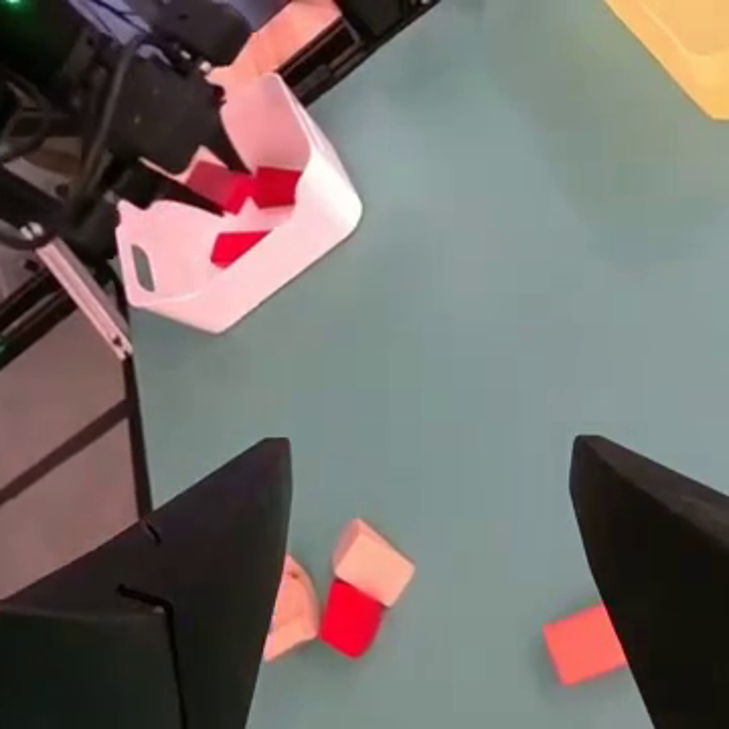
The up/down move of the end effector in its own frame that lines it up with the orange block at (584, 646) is 0.197 metres down.
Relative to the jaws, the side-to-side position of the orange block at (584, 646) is 0.090 metres right.
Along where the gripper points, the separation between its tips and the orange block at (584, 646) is 0.164 metres.
